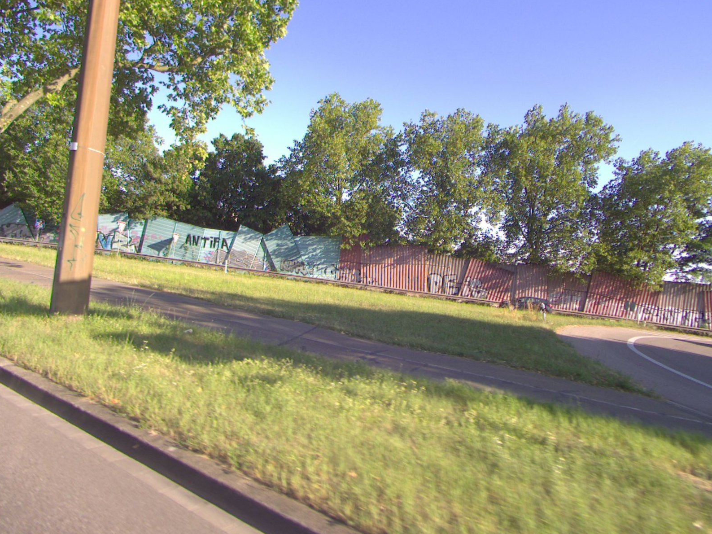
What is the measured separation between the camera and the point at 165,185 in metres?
49.8

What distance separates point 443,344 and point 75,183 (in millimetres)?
8467

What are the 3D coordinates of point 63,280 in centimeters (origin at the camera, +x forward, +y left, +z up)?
(727, 461, -21)

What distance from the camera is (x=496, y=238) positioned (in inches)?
1857

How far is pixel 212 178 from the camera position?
167 ft

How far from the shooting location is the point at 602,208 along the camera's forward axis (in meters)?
40.0

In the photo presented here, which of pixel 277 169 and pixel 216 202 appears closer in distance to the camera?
pixel 277 169

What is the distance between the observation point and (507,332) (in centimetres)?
1610

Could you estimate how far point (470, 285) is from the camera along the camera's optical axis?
4259 cm

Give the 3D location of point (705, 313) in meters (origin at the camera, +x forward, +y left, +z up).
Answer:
(39.76, -32.88, -4.22)

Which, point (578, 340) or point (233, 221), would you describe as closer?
point (578, 340)

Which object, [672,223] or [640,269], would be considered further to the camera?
[640,269]

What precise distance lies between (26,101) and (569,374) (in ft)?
45.9

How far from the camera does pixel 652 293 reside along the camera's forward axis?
40.4m

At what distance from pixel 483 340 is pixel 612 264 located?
39280 mm

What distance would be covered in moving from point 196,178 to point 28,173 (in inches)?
658

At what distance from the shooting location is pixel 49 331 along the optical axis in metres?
6.31

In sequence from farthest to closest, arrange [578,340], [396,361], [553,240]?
1. [553,240]
2. [578,340]
3. [396,361]

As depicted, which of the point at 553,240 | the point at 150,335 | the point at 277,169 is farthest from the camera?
the point at 277,169

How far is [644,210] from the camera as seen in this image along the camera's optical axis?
126ft

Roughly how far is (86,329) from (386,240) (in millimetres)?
43305

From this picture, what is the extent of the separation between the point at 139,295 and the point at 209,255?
34.1 m

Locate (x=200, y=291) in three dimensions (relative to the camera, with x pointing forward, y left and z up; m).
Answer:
(17.42, 5.98, -0.92)
